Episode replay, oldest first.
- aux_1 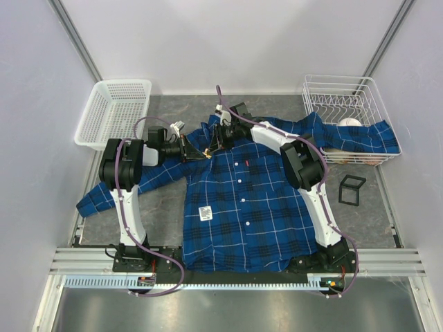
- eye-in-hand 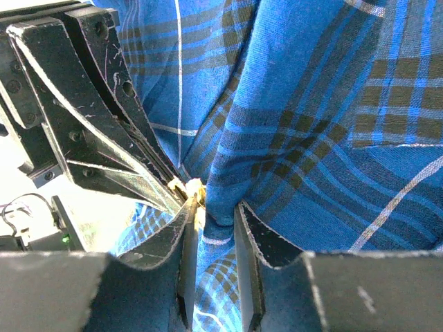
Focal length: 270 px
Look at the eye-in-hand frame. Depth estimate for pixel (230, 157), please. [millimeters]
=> I'd estimate 115mm.
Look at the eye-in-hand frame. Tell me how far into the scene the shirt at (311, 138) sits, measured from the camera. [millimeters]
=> The camera is 119mm from the shirt at (311, 138).
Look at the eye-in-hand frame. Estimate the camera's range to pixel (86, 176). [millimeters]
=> 178mm or so.
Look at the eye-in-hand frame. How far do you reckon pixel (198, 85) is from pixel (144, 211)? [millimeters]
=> Looks like 132mm.
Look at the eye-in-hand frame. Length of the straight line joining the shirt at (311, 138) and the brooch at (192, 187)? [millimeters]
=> Roughly 76mm in a straight line.
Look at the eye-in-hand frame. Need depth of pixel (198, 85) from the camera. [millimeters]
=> Maybe 161mm.
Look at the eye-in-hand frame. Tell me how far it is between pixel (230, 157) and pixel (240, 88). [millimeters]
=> About 29mm, straight-line.
